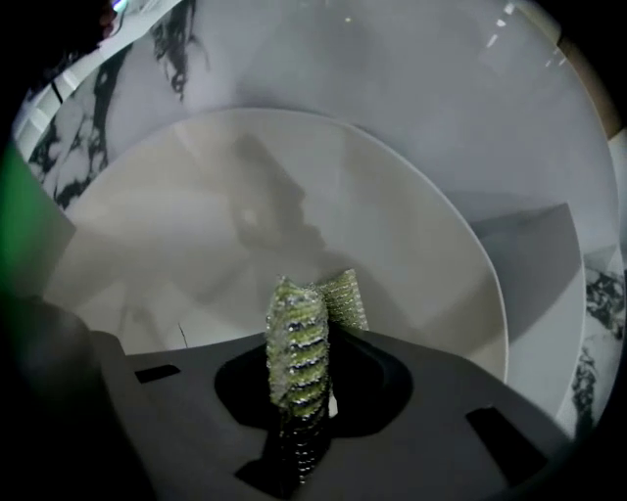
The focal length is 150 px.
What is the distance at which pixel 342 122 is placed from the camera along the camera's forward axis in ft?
0.230

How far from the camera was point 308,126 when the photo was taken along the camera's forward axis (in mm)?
74

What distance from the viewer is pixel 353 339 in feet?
0.257

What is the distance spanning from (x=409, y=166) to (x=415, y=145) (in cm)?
1.3

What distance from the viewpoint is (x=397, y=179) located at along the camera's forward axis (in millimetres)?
79

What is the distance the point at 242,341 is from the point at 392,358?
0.079m

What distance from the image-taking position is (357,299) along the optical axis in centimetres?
10.7

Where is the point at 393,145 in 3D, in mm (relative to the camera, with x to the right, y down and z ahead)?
(44, -63, 70)

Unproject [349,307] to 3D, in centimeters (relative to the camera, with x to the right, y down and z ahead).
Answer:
(2.3, 4.1, 10.7)

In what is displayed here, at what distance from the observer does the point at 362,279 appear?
0.334ft

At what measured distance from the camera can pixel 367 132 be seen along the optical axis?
70 mm

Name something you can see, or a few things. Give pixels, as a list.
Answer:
- scrubber (295, 334)
- pan (295, 216)

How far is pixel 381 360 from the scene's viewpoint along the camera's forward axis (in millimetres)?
58

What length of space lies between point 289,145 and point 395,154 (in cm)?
6.6

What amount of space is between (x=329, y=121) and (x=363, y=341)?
0.129m
